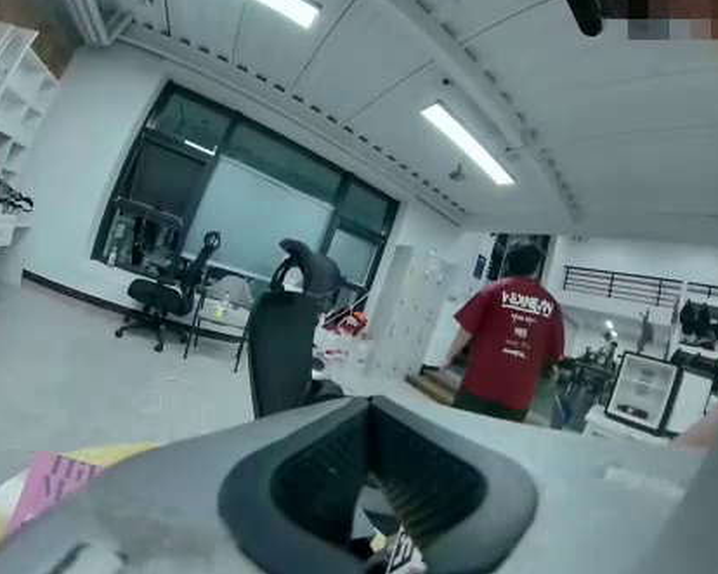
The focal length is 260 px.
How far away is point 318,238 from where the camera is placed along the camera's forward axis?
11.223 feet

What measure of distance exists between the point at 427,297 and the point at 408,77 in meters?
2.67

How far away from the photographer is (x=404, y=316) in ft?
11.22

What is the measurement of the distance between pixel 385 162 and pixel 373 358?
8.488 feet

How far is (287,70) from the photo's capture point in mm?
2035

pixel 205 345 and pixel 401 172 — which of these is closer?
pixel 205 345

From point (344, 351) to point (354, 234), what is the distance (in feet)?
5.30

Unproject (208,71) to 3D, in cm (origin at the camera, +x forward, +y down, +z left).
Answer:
(198.7, -221.4, 158.8)

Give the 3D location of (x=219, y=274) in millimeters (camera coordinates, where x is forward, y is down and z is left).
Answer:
(2944, -126, 1687)

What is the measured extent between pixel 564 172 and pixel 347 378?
10.697 ft

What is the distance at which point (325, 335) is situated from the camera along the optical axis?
10.244 ft

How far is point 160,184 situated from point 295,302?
9.052 feet

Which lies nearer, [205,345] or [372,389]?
[205,345]

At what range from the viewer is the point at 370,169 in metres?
3.25

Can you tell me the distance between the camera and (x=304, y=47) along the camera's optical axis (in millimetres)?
1690

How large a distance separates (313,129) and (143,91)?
1935mm

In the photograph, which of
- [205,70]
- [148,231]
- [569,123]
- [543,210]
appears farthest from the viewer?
[543,210]

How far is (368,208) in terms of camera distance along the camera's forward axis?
148.54 inches

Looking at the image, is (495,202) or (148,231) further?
(495,202)

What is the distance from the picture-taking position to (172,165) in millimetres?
2377

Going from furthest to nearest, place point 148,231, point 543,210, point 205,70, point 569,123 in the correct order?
point 543,210 > point 148,231 > point 205,70 > point 569,123

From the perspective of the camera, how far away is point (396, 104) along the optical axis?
2.15 meters

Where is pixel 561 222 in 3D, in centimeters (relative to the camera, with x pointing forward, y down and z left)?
(282.6, -78.9, -262.7)
